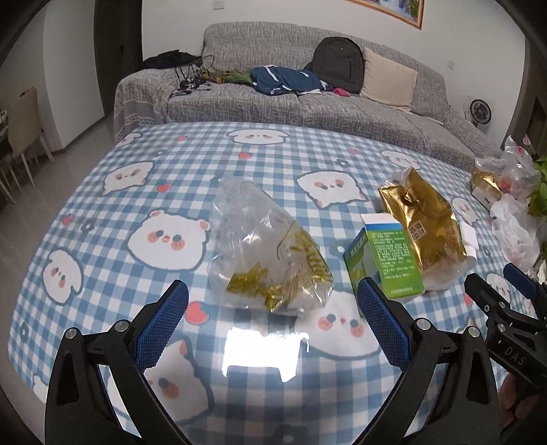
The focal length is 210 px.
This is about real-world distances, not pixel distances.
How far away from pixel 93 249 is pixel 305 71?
1.307 m

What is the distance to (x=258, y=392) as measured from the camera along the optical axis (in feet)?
0.420

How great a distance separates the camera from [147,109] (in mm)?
750

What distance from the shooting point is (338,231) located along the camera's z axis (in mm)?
246

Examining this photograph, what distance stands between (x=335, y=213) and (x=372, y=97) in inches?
49.30

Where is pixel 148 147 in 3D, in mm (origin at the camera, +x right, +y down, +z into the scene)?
(-256, -160, 360)

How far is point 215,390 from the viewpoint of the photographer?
0.125m

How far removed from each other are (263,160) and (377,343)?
0.998ft

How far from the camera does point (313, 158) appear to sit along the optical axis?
1.172 ft

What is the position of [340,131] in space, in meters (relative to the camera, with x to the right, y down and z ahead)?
(0.302, -0.408, 0.824)

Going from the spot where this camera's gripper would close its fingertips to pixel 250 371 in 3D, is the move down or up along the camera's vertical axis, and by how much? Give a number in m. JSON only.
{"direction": "down", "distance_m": 0.084}

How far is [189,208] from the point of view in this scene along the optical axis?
253 mm

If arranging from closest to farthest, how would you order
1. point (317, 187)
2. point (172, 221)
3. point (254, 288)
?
point (254, 288)
point (172, 221)
point (317, 187)

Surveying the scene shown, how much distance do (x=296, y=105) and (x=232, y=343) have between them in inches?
35.26

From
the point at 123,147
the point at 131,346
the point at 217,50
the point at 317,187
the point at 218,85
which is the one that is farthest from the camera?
the point at 217,50

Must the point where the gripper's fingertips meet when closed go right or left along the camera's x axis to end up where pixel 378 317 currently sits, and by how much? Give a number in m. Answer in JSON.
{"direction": "right", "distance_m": 0.050}

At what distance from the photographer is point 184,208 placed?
252 mm

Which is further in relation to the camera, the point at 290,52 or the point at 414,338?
the point at 290,52

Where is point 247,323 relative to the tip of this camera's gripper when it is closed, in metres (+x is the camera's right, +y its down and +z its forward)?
(-0.021, 0.051, 0.038)

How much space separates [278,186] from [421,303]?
24.3cm

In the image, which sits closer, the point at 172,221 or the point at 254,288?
the point at 254,288

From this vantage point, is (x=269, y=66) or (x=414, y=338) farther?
(x=269, y=66)

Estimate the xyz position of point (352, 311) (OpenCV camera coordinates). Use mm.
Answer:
(78, 84, 180)

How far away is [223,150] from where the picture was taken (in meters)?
0.354

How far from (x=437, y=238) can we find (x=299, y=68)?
133.9 centimetres

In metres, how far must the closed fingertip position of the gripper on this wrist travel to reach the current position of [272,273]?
0.004

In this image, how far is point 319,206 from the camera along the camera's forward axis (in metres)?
0.274
